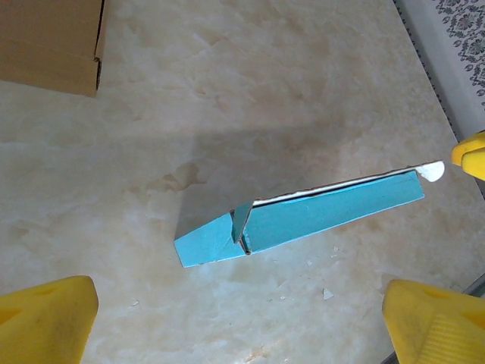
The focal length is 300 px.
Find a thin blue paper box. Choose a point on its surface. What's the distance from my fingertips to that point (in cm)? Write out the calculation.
Where the fingertips would meet: pixel (240, 293), depth ≈ 9.4 cm
Thin blue paper box: pixel (260, 225), depth ≈ 18.5 cm
Ahead = object depth − fingertip depth = 18.5 − 9.4 = 9.1 cm
Right of the fingertips ≈ 1.3 cm
Down from the fingertips ≈ -0.9 cm
Distance = √(ahead² + right² + down²) = √(9.1² + 1.3² + (-0.9)²) = 9.2 cm
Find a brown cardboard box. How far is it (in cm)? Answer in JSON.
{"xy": [51, 38], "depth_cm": 23.8}
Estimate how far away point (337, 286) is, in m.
0.361
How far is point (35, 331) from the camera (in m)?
0.068
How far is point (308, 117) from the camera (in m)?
0.423
